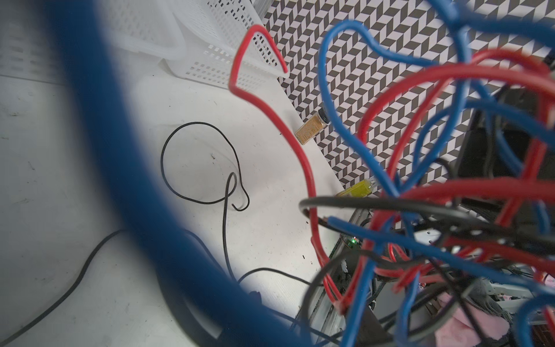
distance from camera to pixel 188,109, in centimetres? 33.8 centimetres
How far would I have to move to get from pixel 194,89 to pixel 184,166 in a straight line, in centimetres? 17.0 centimetres
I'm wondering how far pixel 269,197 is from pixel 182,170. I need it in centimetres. 15.7 centimetres
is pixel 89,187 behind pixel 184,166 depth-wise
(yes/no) no
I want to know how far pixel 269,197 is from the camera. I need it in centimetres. 38.3 centimetres
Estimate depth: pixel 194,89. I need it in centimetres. 36.9 centimetres
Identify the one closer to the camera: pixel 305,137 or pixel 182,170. pixel 182,170
